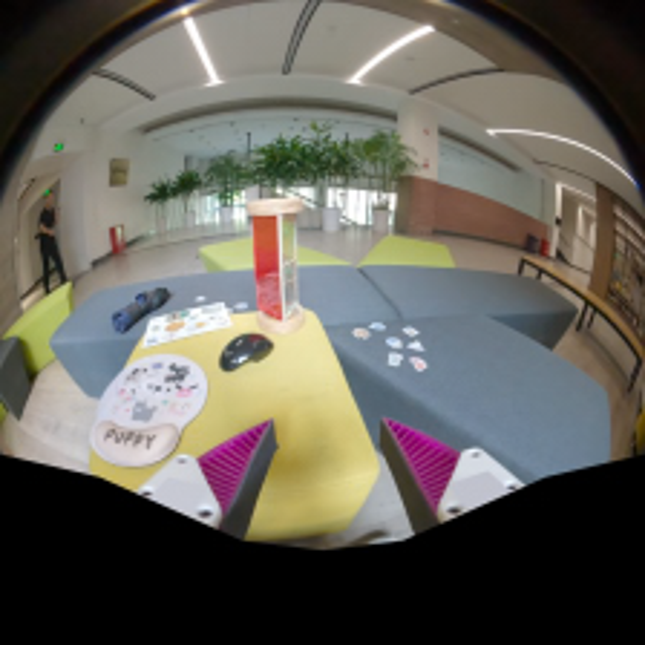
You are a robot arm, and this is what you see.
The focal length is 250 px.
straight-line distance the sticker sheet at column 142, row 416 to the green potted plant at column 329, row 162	4.18m.
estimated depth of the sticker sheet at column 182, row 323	0.51m.
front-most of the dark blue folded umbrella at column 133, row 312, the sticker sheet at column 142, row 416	The sticker sheet.
